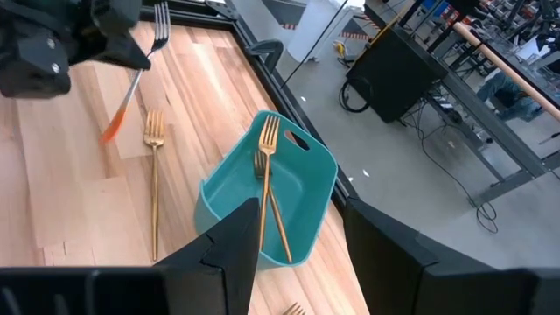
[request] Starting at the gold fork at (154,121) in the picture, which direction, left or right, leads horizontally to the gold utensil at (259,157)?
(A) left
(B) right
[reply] (B)
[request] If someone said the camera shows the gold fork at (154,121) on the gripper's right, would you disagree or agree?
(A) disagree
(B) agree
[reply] (A)
